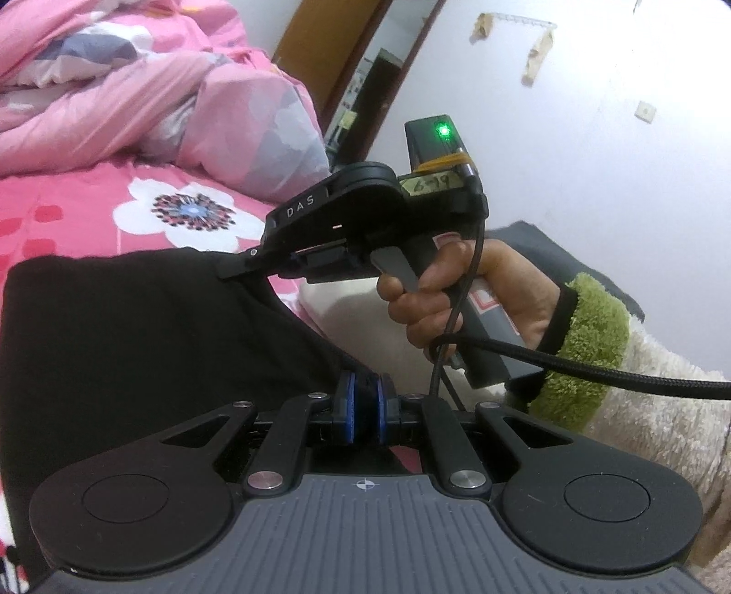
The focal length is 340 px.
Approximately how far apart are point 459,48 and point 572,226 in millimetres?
1262

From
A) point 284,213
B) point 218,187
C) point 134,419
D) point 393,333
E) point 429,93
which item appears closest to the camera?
point 134,419

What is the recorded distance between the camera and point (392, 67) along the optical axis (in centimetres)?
222.1

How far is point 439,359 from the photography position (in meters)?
0.202

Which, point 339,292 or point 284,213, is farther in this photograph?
point 339,292

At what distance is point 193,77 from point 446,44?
1.817 m

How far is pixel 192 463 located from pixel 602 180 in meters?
1.553

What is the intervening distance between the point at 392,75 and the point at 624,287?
221.4 centimetres

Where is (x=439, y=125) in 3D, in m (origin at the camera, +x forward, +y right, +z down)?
(0.212, 0.050, -0.121)

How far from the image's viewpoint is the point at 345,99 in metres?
2.609

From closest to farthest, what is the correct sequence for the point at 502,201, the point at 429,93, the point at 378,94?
the point at 502,201 → the point at 429,93 → the point at 378,94

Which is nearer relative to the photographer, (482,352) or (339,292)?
(482,352)

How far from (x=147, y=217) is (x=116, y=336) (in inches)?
10.74

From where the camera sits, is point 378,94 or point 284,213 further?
point 378,94

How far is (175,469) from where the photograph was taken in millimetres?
57

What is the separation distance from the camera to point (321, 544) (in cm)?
4.4

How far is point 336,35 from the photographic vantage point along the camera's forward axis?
80.05 inches

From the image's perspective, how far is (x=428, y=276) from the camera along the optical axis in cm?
20.3

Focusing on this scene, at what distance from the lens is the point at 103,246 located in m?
0.296

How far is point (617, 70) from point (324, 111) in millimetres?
2295

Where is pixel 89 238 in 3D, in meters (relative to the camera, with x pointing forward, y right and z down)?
(0.293, -0.324, -0.071)

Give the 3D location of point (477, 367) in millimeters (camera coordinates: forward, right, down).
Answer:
(192, 65, 40)

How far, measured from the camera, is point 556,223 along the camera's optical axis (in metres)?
1.281
